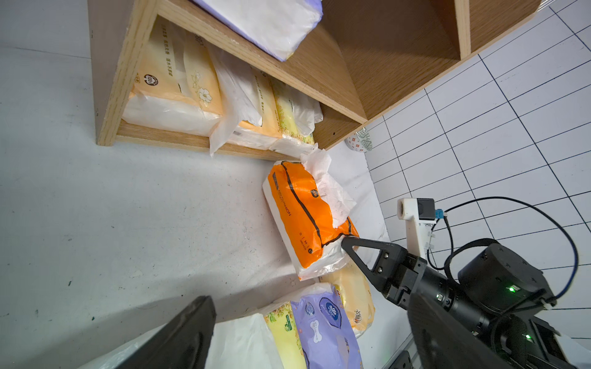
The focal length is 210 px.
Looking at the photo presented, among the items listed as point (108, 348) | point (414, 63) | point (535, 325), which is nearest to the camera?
point (108, 348)

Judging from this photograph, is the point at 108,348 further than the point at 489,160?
No

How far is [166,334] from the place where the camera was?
0.234ft

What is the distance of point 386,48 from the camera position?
343mm

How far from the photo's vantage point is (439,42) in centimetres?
29.3

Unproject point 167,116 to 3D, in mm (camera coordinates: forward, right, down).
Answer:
(219, -143, -69)

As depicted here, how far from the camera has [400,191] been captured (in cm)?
76.6

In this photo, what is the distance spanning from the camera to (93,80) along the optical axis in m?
0.220

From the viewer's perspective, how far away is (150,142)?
23.3 centimetres

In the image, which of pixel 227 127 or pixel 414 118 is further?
pixel 414 118

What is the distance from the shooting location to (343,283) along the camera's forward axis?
0.351 metres

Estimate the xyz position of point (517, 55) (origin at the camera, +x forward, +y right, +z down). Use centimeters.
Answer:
(59.9, 62.0, -35.4)

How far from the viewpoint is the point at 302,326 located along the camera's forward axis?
253 mm

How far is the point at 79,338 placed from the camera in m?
0.161

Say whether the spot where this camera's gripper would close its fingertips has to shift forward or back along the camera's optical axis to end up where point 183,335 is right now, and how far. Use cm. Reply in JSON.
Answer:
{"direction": "back", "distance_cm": 1.9}

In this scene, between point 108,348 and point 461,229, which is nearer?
point 108,348

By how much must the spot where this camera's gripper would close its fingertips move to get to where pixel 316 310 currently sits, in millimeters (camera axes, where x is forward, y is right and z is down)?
(176, 17, 103)

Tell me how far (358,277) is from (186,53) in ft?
1.348

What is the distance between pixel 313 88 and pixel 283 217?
0.170 meters

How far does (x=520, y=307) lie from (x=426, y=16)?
370mm

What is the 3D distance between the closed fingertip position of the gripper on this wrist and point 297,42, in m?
0.180

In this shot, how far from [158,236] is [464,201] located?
770 mm

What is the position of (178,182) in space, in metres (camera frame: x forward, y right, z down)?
(0.257, -0.154, -0.003)

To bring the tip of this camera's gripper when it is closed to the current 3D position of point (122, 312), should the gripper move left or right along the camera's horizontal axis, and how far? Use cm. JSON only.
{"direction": "left", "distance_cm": 16.1}

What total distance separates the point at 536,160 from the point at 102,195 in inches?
34.63

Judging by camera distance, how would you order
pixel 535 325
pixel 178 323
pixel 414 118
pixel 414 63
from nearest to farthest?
pixel 178 323
pixel 535 325
pixel 414 63
pixel 414 118

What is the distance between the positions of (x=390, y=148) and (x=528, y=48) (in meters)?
0.438
